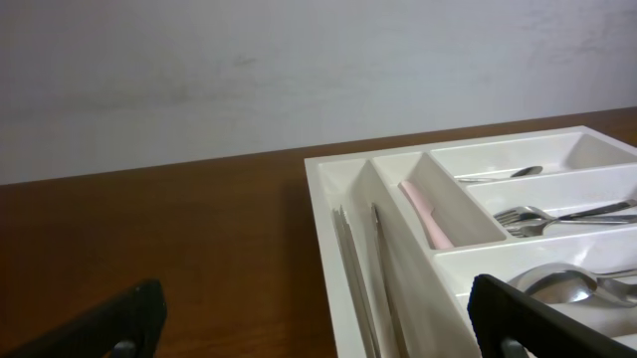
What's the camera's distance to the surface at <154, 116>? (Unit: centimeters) approx. 57.7 cm
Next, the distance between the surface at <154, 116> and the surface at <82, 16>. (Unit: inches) approx. 7.0 in
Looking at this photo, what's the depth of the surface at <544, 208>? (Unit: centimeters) approx. 40.0 cm
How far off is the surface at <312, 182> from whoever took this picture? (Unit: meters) approx. 0.413 m
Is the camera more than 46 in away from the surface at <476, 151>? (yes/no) no
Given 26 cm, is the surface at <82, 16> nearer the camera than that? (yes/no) no
